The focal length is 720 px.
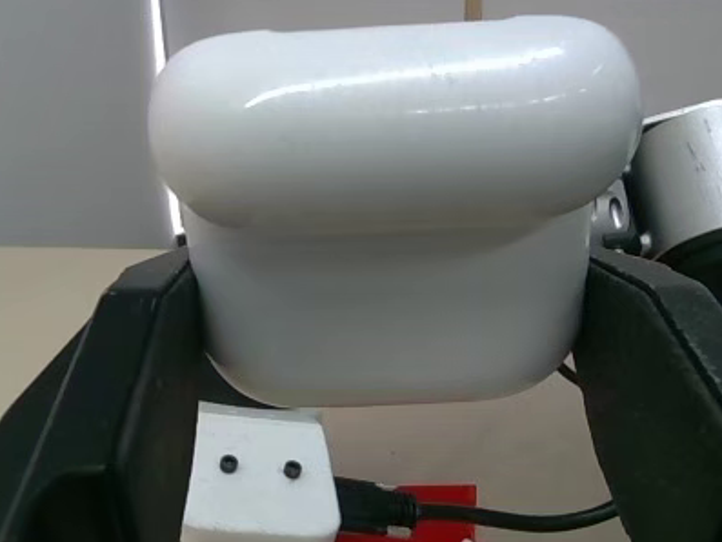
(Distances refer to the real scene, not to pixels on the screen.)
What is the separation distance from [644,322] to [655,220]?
193 millimetres

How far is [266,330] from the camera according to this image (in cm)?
8.9

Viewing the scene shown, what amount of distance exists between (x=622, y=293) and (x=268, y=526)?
151mm

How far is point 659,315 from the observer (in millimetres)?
75

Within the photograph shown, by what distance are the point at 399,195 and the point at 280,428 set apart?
0.174 meters

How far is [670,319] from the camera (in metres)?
0.074

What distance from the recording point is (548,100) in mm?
71

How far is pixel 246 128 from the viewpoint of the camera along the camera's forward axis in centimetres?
7.0

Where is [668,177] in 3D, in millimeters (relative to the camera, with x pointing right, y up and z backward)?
(107, 33, -254)

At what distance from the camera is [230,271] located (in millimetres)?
85

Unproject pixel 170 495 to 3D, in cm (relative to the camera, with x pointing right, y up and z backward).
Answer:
(-2.0, -2.3, -7.4)

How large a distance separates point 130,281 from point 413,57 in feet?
0.137

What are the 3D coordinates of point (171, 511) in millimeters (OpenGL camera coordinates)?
(-20, -25, -75)

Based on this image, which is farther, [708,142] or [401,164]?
[708,142]

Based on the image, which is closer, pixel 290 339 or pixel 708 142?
pixel 290 339

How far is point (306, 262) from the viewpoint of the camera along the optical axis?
8.4 cm

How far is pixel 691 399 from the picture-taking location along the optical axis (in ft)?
0.220

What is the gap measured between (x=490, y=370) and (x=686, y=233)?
0.596ft

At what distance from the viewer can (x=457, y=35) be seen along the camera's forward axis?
2.97 inches

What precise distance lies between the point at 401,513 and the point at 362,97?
23.4 cm

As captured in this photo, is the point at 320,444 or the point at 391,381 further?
the point at 320,444
